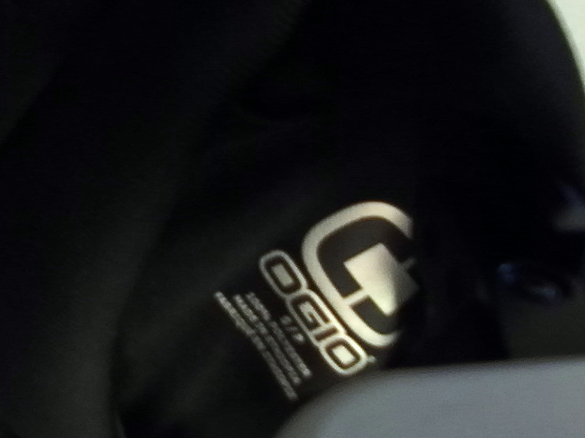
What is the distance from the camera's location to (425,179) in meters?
0.147

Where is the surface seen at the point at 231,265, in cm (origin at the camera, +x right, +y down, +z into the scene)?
(-1.0, 0.8, 14.7)

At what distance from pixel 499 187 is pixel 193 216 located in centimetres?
4.7

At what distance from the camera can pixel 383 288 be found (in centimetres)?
14.6

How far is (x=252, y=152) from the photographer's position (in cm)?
14.9

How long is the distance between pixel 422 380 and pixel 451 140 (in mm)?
73

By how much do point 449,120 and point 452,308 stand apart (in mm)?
33

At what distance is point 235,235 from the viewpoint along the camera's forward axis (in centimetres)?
14.7

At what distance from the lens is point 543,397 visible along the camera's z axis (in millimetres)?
80

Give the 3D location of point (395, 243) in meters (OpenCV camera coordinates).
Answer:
(0.016, 0.004, 0.146)

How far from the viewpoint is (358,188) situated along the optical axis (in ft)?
0.481

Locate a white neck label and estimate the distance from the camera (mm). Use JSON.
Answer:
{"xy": [338, 296], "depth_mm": 146}

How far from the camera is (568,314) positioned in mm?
113

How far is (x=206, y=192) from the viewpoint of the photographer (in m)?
0.148
